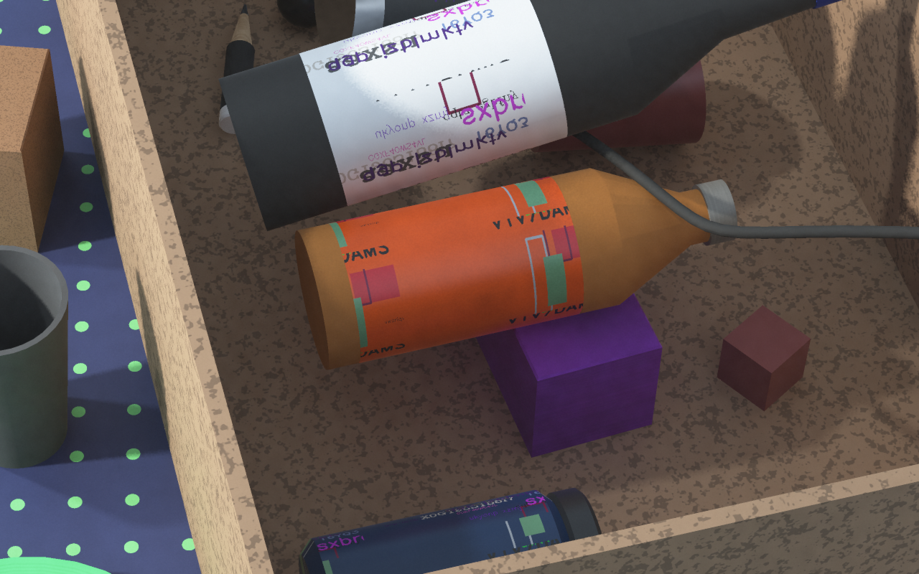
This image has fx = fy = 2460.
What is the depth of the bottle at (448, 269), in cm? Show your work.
Actual size ≈ 18.3 cm
Endpoints: (304, 301), (682, 218)
Size in the image = √((682 − 304)² + (301 − 218)²) = 387 px
Distance from the camera = focal length × actual size ÷ size in the image = 2460 × 18.3 ÷ 387 = 116.3 cm
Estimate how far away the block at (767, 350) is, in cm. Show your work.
Actual size ≈ 4.3 cm
Endpoints: (738, 391), (787, 323)
Size in the image = √((787 − 738)² + (391 − 323)²) = 84 px
Distance from the camera = focal length × actual size ÷ size in the image = 2460 × 4.3 ÷ 84 = 125.9 cm
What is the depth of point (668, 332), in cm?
126.0
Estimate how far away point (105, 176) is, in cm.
128.8
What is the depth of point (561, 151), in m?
1.341
